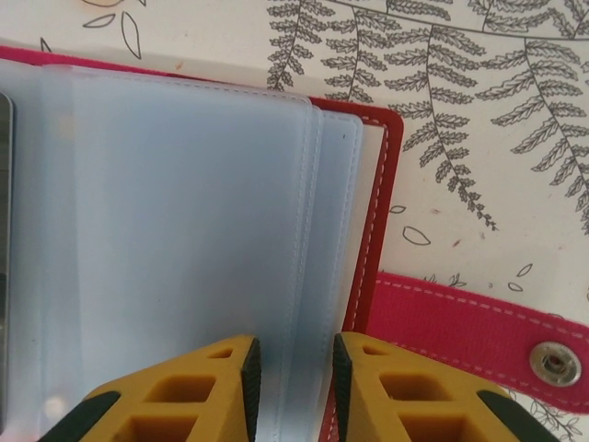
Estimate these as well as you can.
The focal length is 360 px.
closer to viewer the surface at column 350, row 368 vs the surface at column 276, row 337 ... The surface at column 350, row 368.
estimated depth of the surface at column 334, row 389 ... 10 cm.
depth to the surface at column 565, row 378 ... 10 cm.
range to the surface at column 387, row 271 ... 10 cm.
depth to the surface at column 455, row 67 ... 9 cm.
